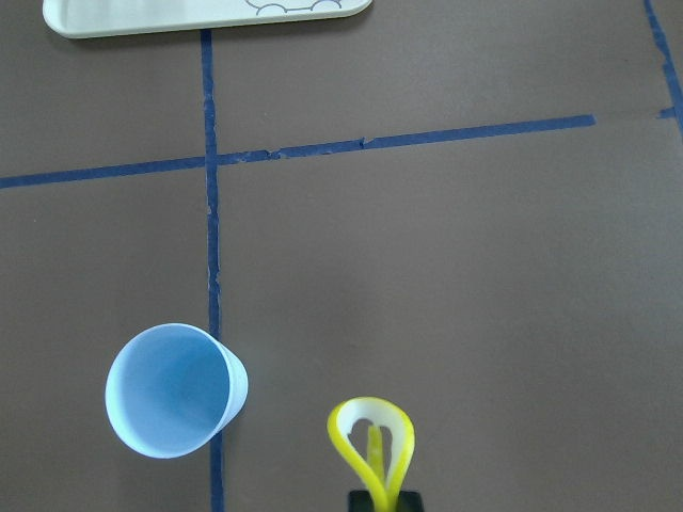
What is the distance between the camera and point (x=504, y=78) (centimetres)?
about 42.3 centimeters
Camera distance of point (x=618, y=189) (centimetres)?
about 39.4 centimeters
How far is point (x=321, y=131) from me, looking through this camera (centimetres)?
about 41.8 centimeters
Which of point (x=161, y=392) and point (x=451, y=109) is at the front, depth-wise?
point (x=161, y=392)
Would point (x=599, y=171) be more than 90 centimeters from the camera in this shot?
no
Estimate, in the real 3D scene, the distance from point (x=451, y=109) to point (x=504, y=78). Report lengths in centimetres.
about 5.4 centimeters
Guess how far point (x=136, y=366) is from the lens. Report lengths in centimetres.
about 31.4 centimeters
